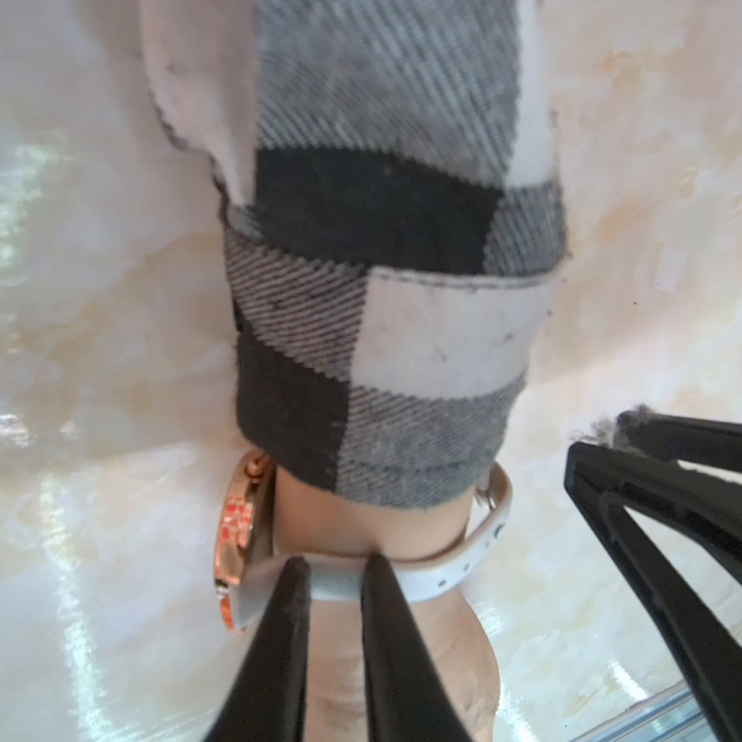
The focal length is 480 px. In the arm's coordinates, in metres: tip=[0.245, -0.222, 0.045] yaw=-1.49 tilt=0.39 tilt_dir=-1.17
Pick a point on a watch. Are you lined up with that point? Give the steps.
Watch: pixel (250, 562)
Spot straight below the gripper: (342, 579)
Offset right in the picture ≈ -0.016 m
Offset up in the picture ≈ -0.001 m
Picture right, in the arm's axes = (cos(yaw), sin(yaw)) = (cos(-1.49), sin(-1.49)) = (0.081, -0.997)
Picture up, in the arm's axes = (-sin(yaw), cos(yaw)) = (0.997, 0.081)
Move = offset right × picture right + offset up × picture up = -0.016 × (0.081, -0.997) + (-0.001) × (0.997, 0.081) = (-0.002, 0.016) m
Goal = tip + move = (0.245, -0.222) + (-0.002, 0.016) = (0.243, -0.206) m
Distance to move = √((-0.002)² + 0.016²) = 0.016 m
Lined up (within 0.02 m)? 0.016 < 0.02, so yes
